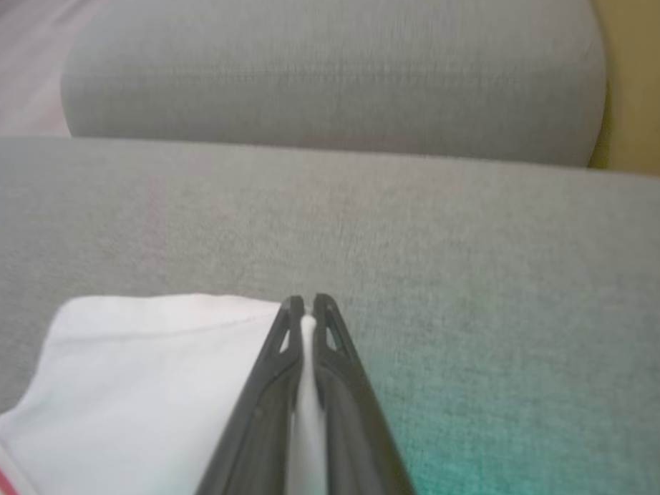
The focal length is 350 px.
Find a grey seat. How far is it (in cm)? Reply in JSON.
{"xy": [441, 73], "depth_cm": 27.7}
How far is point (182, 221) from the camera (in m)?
0.17
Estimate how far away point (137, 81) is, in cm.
35.0
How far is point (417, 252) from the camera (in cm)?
13.9
